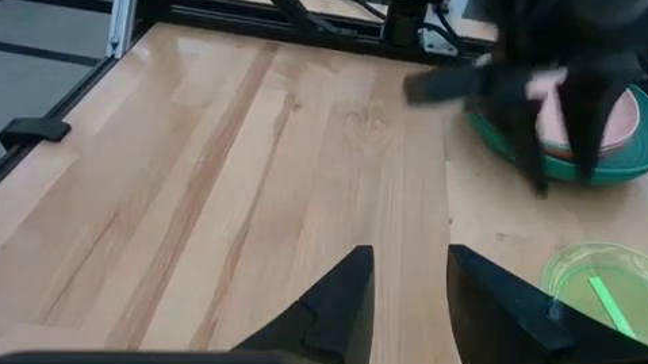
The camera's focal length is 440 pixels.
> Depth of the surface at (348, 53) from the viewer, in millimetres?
649 millimetres.
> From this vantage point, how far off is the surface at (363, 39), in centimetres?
63.9 centimetres.
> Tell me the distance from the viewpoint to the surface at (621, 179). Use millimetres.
437 millimetres.
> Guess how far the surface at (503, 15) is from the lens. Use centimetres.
25.3 centimetres.
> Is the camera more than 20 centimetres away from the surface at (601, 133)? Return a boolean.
True
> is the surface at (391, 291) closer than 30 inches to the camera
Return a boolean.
True
